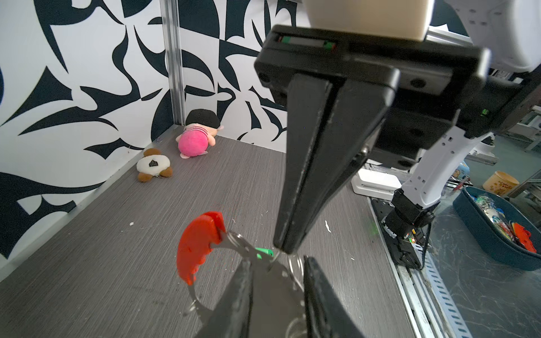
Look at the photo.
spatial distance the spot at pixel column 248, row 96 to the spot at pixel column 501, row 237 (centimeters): 87.0
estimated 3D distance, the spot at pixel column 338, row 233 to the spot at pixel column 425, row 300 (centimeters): 21.4
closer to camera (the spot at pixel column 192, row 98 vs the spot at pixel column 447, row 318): spot at pixel column 447, row 318
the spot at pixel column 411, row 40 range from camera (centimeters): 7.9
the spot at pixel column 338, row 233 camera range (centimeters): 50.3
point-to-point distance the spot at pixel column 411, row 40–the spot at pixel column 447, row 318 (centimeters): 56.8
